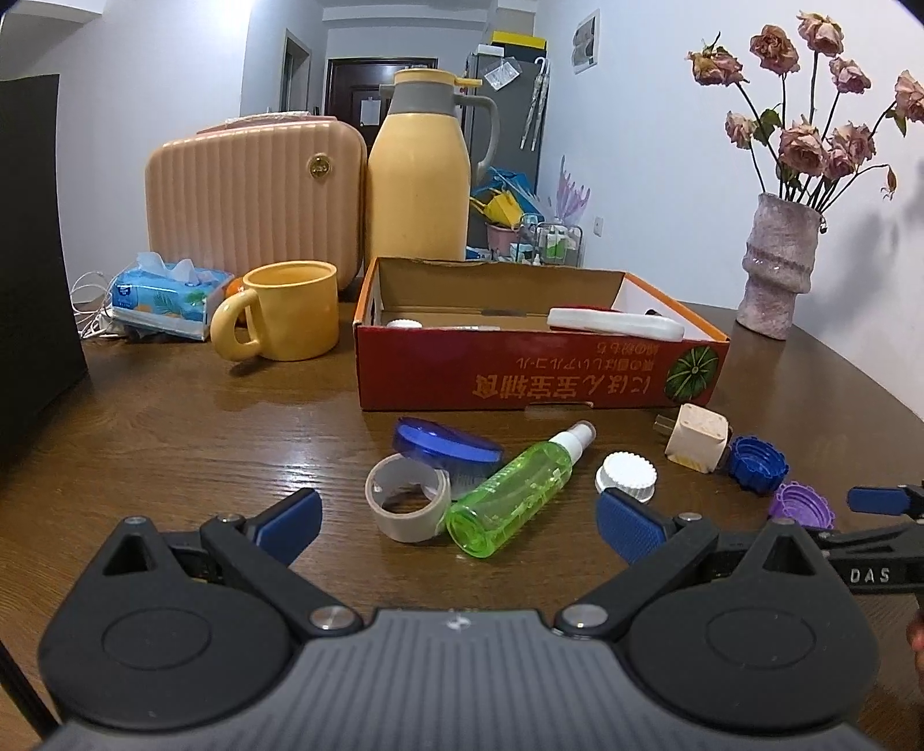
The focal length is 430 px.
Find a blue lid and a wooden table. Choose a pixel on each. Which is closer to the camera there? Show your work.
Blue lid: at (445, 443), depth ≈ 22.9 cm
Wooden table: at (231, 439), depth ≈ 28.0 cm
Depths: 22.9 < 28.0
Closer to the camera: blue lid
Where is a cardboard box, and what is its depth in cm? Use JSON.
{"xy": [537, 376], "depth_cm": 32.6}
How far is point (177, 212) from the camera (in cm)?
43.9
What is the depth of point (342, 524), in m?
0.227
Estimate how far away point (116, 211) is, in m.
2.102
